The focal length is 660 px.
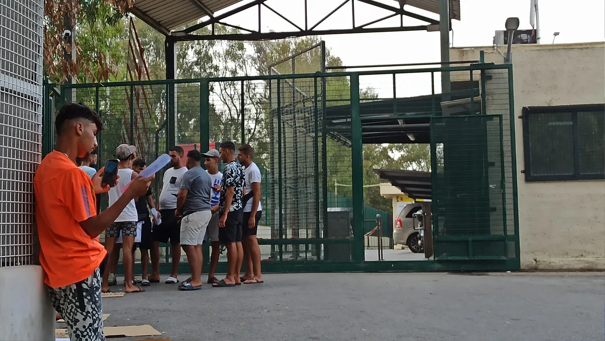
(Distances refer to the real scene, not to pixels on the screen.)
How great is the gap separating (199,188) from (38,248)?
16.9ft

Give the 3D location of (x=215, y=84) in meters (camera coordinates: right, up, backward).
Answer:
(-1.45, 1.42, -11.02)

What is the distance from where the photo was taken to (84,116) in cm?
333

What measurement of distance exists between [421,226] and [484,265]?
8949mm

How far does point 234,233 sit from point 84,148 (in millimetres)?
5387

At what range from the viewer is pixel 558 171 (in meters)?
10.9

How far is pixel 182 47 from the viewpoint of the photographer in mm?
33531

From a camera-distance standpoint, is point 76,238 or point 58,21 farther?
point 58,21

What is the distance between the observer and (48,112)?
1087 cm

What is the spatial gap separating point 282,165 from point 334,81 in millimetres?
1631

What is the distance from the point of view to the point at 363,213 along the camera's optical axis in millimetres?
10727

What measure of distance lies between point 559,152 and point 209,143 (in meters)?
5.76

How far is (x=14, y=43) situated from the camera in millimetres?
3330

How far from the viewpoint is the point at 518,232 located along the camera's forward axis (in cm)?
1057

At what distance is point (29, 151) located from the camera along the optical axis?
11.2ft

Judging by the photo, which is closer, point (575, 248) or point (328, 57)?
point (575, 248)

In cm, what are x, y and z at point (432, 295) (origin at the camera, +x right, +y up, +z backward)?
(152, -145, -774)

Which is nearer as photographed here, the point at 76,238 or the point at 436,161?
the point at 76,238

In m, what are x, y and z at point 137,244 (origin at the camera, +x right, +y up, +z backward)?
(-2.29, -1.03, -9.24)

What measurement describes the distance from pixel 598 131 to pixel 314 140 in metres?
4.68

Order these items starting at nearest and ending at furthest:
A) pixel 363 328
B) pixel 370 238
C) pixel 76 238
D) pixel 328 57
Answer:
pixel 76 238, pixel 363 328, pixel 370 238, pixel 328 57

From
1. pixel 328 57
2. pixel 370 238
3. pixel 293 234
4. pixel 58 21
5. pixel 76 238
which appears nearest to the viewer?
pixel 76 238

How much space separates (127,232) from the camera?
26.9ft
